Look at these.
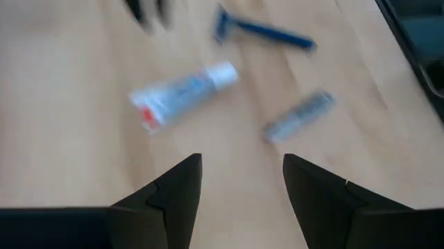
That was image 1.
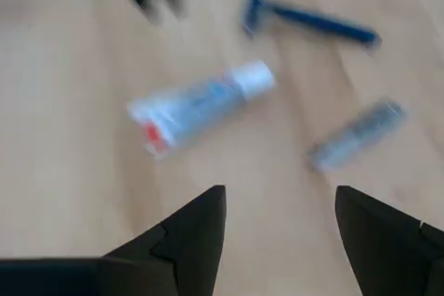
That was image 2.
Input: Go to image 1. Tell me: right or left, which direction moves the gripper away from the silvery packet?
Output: Left
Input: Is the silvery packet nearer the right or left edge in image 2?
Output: Right
